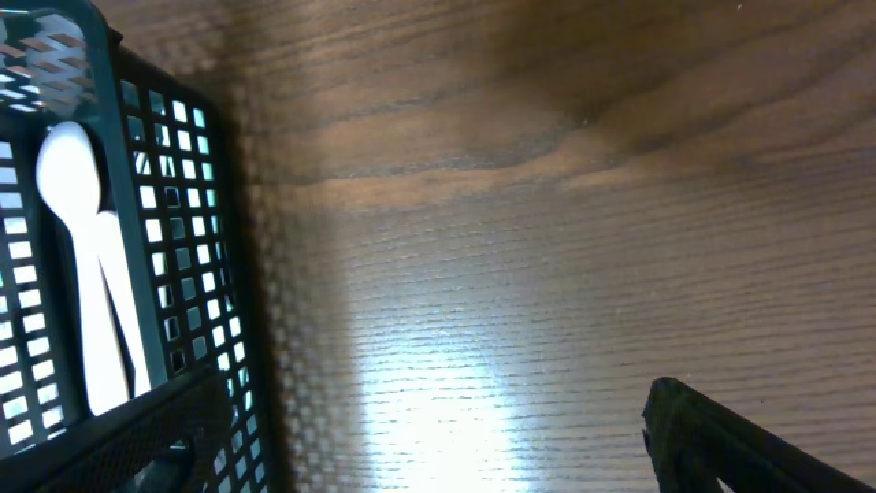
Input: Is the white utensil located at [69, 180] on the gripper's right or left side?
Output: Left
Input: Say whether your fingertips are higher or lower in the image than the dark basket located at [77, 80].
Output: Lower
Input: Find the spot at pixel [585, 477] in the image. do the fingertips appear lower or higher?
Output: Higher
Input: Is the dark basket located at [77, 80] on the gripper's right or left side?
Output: Left
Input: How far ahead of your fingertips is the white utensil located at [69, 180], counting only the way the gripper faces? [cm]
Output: About 14.7 centimetres
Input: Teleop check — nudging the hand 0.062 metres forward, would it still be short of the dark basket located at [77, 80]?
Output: Yes
